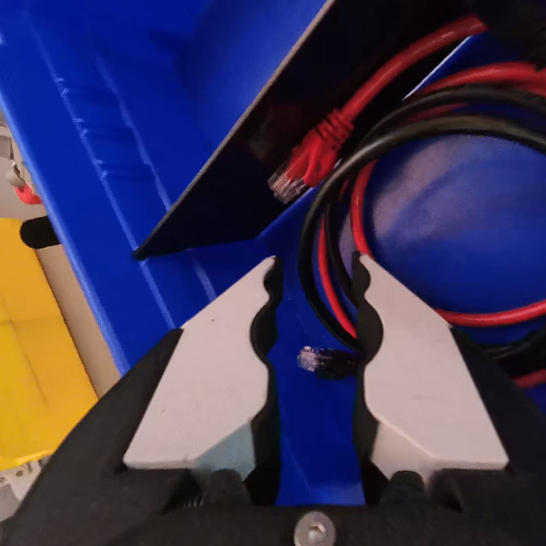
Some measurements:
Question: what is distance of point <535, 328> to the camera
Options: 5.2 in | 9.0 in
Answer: 5.2 in

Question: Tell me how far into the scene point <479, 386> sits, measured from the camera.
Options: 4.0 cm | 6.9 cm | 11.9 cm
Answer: 6.9 cm

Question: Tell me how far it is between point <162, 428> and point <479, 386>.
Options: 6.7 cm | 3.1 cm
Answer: 6.7 cm

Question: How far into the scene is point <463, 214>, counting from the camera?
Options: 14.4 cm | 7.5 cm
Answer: 14.4 cm

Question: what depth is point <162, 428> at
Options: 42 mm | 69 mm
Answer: 69 mm

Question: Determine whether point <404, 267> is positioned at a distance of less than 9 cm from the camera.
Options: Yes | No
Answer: No

